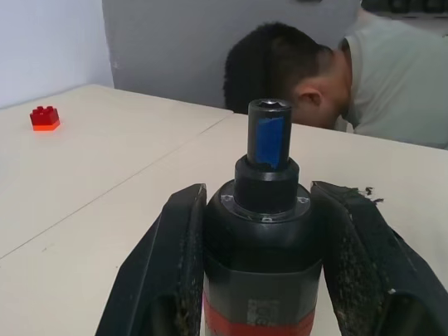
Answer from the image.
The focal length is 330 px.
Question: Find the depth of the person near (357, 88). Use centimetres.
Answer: 58.4 centimetres.

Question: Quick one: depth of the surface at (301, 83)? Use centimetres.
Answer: 59.1 centimetres.

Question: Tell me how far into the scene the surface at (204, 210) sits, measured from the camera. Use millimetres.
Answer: 88 millimetres.

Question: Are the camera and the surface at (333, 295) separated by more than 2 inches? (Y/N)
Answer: Y.

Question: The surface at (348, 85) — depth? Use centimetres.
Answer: 59.0 centimetres.

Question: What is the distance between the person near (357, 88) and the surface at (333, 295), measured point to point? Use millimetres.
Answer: 578 millimetres.

